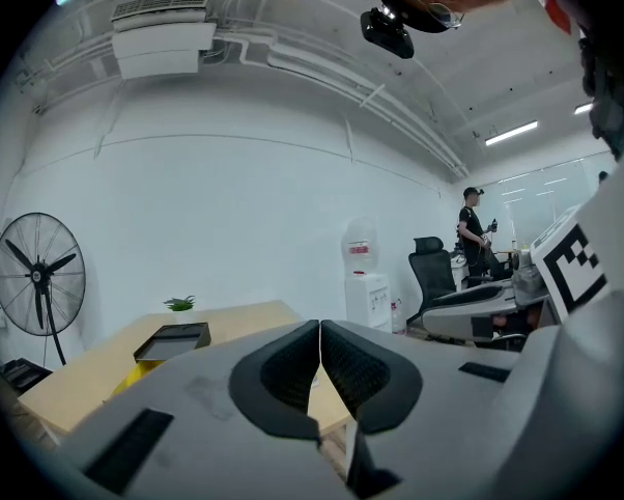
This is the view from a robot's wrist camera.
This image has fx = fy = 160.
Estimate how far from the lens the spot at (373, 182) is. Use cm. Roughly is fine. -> 172 centimetres
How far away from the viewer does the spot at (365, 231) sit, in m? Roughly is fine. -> 1.26 metres
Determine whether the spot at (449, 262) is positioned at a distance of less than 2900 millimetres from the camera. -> yes
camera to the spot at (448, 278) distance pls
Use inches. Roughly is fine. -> 47 inches
